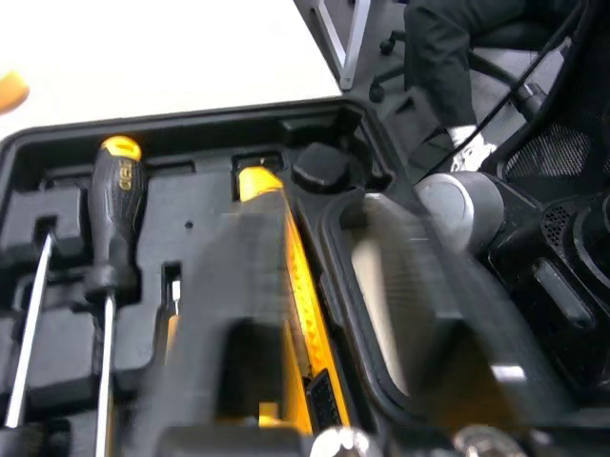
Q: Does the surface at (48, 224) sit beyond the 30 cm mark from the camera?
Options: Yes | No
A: No
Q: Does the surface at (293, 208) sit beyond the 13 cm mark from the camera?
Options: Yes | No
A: Yes
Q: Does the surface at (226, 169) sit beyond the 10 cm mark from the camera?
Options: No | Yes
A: Yes
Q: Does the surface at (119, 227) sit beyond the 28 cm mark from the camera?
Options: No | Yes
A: No
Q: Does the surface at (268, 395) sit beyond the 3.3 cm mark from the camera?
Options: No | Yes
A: Yes
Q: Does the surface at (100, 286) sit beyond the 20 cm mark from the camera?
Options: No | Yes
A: No
